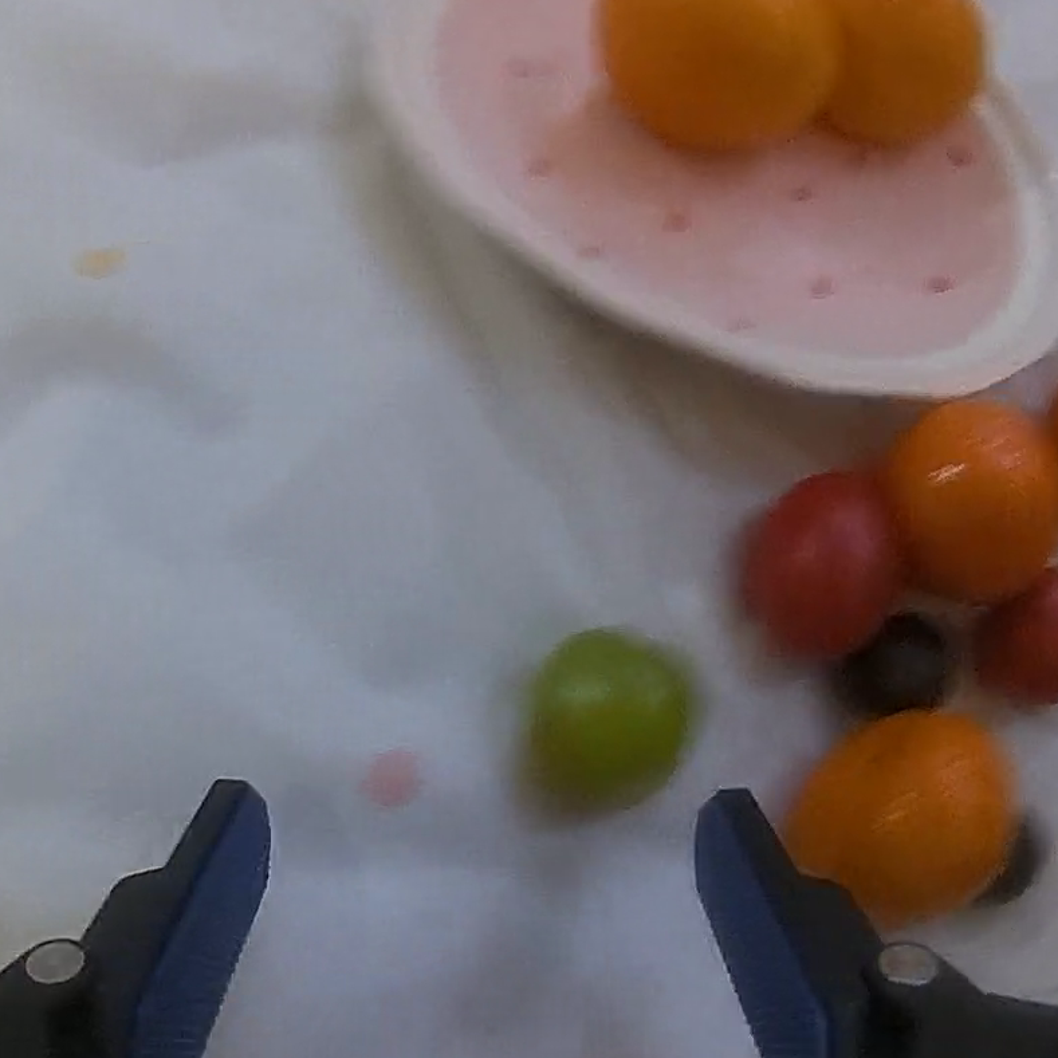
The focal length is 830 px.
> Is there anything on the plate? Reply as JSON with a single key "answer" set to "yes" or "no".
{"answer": "yes"}
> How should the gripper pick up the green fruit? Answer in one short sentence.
Close the fingers gently around its sides so it isn't squashed and doesn't roll away.
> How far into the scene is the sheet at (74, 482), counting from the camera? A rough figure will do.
6 in
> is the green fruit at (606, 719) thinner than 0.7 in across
no
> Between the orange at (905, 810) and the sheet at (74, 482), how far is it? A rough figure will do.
7 in
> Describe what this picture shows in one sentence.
A gripper with two dark fingers is over a white cloth, with small red, orange, green and dark round fruits on it and a pink plate with a pale rim holding two orange fruits.
